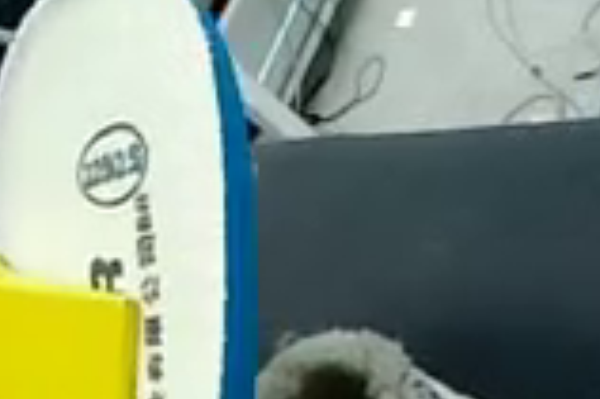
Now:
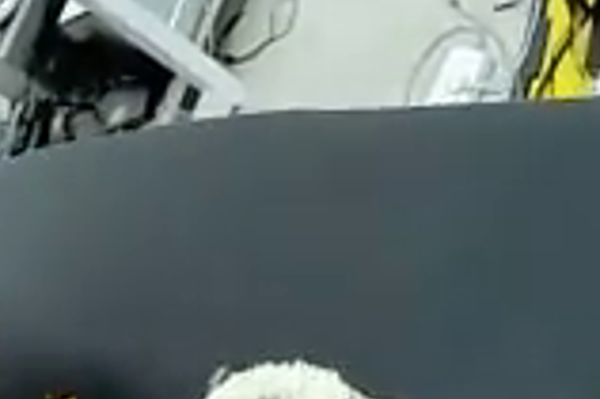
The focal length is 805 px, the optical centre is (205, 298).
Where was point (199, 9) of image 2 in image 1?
[288, 67]
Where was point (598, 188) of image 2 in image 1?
out of view
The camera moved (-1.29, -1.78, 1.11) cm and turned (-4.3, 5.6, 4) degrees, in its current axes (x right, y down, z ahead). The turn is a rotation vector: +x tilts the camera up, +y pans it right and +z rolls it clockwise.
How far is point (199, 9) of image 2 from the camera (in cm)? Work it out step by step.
In image 1: (288, 67)
Lens distortion: too large to triangulate
Depth by eye ≈ 167.3 cm
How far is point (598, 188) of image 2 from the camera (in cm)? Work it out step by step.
In image 1: out of view, so can't triangulate
Depth by eye ≈ 16.1 cm
